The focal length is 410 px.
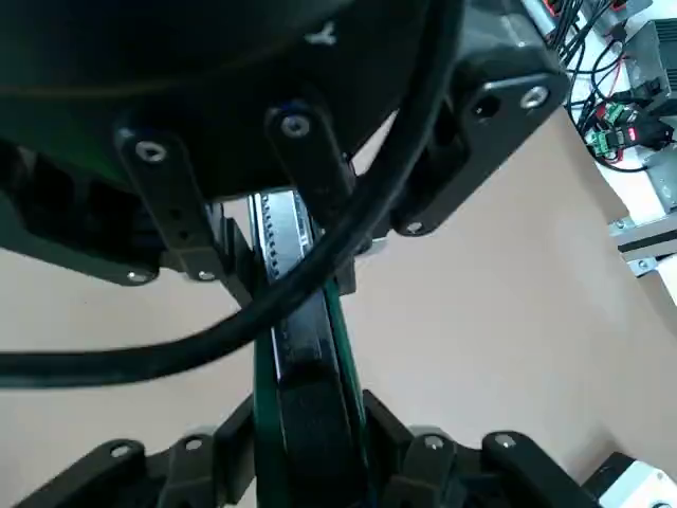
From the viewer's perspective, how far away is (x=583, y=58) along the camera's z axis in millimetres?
605

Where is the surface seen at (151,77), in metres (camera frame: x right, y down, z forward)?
(-0.030, -0.029, 0.066)

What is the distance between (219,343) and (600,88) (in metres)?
0.713

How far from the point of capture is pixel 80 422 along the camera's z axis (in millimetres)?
496

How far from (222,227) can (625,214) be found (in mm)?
616

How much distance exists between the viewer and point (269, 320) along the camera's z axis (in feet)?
0.234

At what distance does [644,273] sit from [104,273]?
639 mm

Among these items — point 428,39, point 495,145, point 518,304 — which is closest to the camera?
point 428,39

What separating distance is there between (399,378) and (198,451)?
43.5 cm

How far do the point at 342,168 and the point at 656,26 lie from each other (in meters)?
0.739

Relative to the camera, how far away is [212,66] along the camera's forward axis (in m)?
0.066

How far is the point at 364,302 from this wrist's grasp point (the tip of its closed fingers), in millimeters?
375

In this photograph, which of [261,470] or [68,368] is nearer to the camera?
[68,368]

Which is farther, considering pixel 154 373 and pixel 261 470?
pixel 261 470

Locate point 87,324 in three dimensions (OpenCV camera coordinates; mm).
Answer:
(-322, 87, 518)

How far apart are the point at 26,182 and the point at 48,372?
0.044m

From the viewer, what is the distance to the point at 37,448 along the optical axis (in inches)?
19.28

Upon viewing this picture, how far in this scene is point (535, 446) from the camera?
0.094 m

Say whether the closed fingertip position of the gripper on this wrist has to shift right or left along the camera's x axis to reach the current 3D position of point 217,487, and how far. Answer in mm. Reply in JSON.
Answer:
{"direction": "left", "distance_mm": 17}

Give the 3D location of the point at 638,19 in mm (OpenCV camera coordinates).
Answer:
(445, -352, 608)

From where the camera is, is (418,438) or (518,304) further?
(518,304)

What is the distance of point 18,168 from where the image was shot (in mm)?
85

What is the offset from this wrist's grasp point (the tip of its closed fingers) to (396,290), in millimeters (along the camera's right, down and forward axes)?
(81, -10, 377)

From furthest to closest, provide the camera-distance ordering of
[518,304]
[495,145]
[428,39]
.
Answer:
[518,304] → [495,145] → [428,39]

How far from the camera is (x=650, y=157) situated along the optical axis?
22.72 inches

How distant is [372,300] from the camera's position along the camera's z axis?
52.9cm

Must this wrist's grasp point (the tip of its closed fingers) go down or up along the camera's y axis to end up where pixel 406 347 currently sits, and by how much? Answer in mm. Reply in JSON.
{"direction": "down", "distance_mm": 62}
